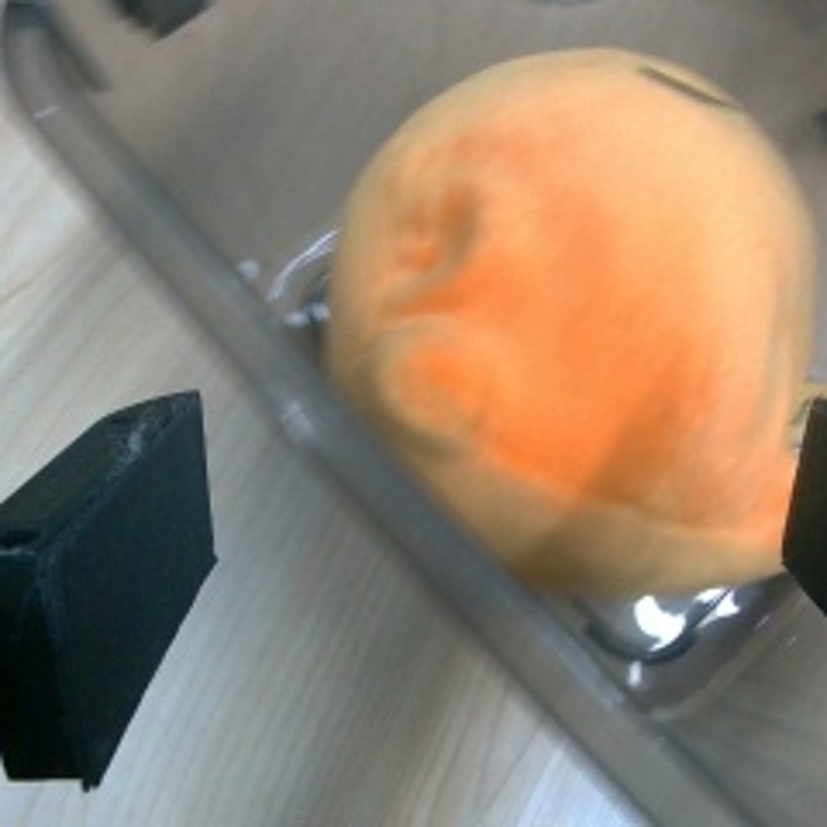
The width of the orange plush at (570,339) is 100 mm.
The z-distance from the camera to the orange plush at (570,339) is 138 mm.
